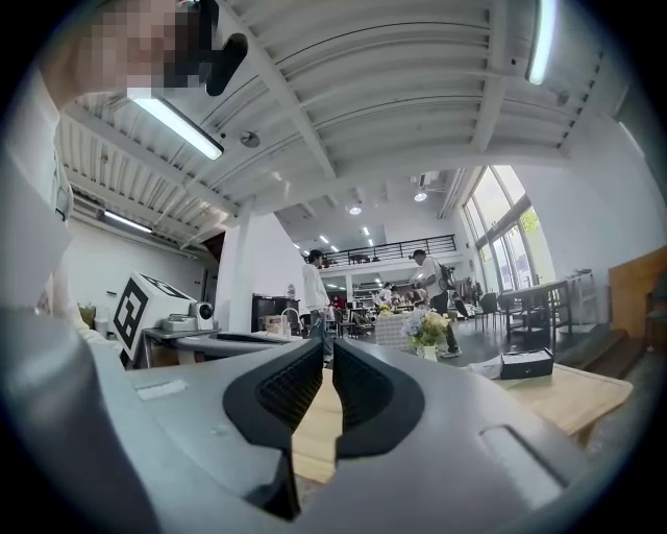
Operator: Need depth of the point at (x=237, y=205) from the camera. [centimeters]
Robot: 252.7 centimeters.
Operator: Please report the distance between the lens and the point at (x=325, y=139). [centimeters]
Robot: 151.5 centimeters.
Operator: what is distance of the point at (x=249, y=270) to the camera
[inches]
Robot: 87.6 inches.
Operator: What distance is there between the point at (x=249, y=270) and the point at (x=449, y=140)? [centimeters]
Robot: 325.1 centimeters.
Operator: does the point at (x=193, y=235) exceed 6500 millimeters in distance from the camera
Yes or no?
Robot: No.
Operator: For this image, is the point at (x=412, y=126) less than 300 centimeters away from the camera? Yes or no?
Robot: Yes.
